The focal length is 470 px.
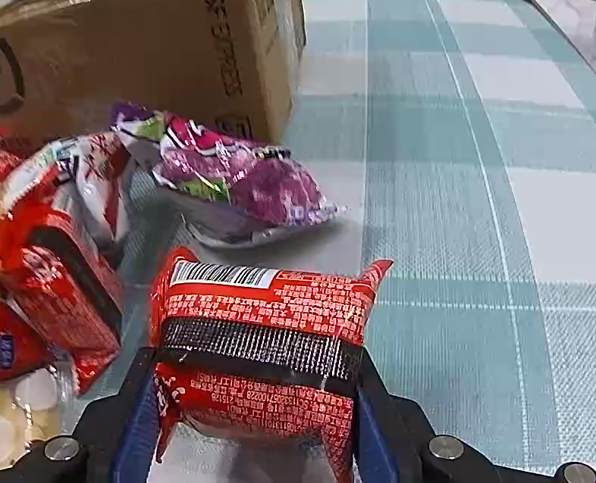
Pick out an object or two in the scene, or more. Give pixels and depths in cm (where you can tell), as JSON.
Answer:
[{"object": "open cardboard box", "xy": [139, 42], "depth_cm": 21.9}, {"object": "black band", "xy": [261, 351]}]

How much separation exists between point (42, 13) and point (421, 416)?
0.264 metres

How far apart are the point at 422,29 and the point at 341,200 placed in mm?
264

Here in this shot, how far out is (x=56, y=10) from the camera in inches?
8.21

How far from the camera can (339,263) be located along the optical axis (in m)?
0.215

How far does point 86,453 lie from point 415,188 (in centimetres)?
21.4

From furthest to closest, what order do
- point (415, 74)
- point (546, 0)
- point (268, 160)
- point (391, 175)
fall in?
point (546, 0)
point (415, 74)
point (391, 175)
point (268, 160)

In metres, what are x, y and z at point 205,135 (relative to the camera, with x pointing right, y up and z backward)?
(-0.041, 0.047, -0.200)

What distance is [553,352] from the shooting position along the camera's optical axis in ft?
0.555

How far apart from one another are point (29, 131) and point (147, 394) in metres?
0.264

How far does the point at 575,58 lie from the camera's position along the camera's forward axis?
35.5 cm

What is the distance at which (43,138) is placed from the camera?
0.923 feet

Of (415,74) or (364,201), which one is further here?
(415,74)

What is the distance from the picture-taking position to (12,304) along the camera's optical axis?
0.173 m

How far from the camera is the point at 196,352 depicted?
0.104 metres

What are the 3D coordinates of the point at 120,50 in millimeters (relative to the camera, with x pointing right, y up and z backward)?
(-94, 105, -224)

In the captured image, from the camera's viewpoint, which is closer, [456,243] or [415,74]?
[456,243]

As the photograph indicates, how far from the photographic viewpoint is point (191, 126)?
199mm
